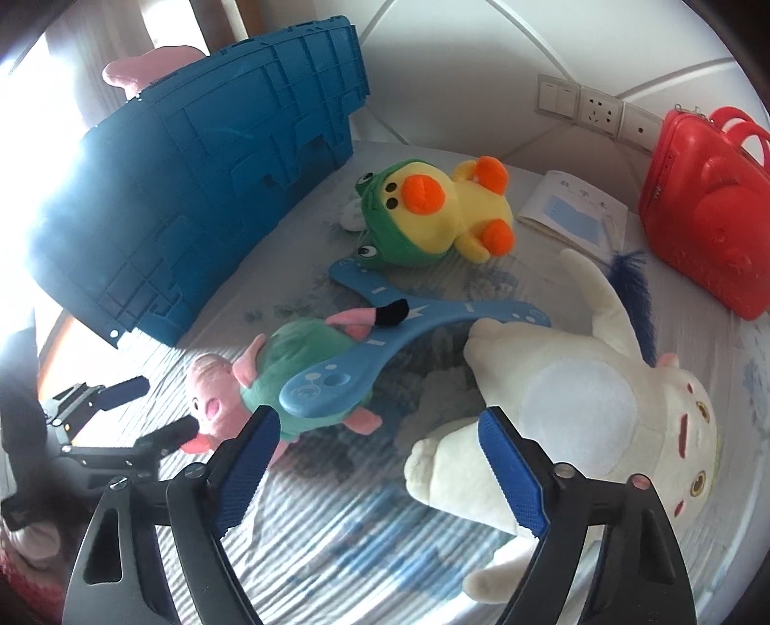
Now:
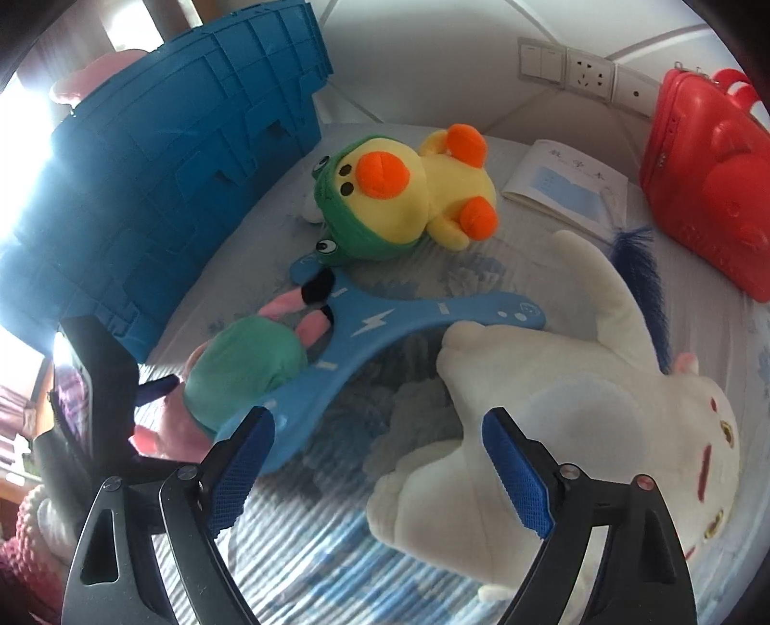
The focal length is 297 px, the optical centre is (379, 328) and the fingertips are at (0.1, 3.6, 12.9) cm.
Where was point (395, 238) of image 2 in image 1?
[429, 249]
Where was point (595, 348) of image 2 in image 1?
[590, 340]
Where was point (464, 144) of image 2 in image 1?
[490, 174]
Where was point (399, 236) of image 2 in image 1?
[432, 247]
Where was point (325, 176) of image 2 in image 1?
[372, 190]
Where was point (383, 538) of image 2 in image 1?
[419, 495]
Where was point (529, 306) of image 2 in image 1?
[537, 312]
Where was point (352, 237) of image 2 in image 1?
[393, 244]
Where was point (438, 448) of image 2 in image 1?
[462, 423]
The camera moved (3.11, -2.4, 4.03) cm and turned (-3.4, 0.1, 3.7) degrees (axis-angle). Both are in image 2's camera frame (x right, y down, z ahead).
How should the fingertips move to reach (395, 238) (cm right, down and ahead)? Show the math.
Same point in image 1: (429, 249)
Lens distortion: small
Without the rotation = (429, 249) rotated by (3.4, -0.1, -3.7) degrees = (424, 227)
Disparity in x = 424 − 395 = 29 px
Pixels from centre = 424 − 379 = 45 px
Depth = (focal length × move right − pixels from centre × move ahead) ÷ disparity = (297 × 3.11 − 45 × 4.03) ÷ 29 = (923.67 − 181.35) ÷ 29 = 742.32 ÷ 29 = 25.6 cm
Right of the camera ≈ 1.4 cm
Down from the camera ≈ -8.1 cm
From the fingertips = (right, down, depth) − fingertips = (1.4, -8.1, 25.6) − (0.1, 3.6, 12.9) = (1.3, -11.7, 12.7) cm
Would closing now pinch that exact spot? no
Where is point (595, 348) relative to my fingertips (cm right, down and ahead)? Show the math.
Same point in image 1: (590, 340)
Lens distortion: too large to triangulate
Depth by eye ≈ 13.2 cm
Right of the camera ≈ 11.9 cm
Down from the camera ≈ 1.1 cm
From the fingertips = (right, down, depth) − fingertips = (11.9, 1.1, 13.2) − (0.1, 3.6, 12.9) = (11.8, -2.5, 0.3) cm
Would closing now pinch that exact spot? no
